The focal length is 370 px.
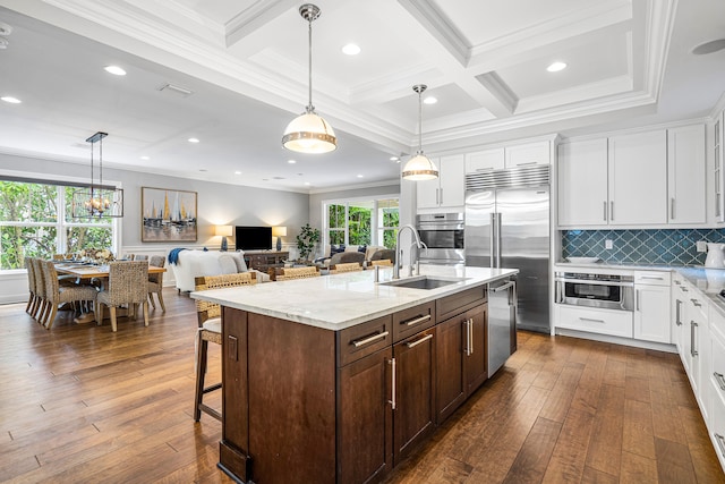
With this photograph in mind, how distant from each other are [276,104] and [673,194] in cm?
418

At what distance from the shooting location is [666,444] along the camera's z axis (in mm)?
2064

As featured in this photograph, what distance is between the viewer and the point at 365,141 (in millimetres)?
4609

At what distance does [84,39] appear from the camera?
7.48 ft

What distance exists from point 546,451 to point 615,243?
3.36m

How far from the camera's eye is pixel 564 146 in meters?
4.53

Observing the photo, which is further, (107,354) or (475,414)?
(107,354)

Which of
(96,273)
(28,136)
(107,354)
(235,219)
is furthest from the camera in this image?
(235,219)

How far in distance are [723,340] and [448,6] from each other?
2459mm

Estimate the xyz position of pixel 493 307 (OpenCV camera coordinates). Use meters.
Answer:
(1.02, 0.51, 2.87)

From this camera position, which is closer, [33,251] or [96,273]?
[96,273]

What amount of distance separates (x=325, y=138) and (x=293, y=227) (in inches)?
364

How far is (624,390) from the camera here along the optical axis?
2.80m

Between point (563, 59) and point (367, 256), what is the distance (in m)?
6.28

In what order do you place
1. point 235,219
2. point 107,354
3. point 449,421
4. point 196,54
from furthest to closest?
1. point 235,219
2. point 107,354
3. point 196,54
4. point 449,421

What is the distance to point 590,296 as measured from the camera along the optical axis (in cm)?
407

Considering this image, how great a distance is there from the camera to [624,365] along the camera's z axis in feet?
11.0

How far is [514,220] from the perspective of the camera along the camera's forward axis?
452cm

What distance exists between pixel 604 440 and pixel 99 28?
12.8 ft

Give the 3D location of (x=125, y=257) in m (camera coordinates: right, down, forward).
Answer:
(-4.71, 0.31, 7.29)

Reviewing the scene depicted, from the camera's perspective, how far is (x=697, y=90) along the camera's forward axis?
3055 millimetres

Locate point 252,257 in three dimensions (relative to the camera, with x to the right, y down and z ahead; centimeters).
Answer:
(-281, 40, 934)

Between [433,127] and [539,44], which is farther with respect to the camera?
[433,127]
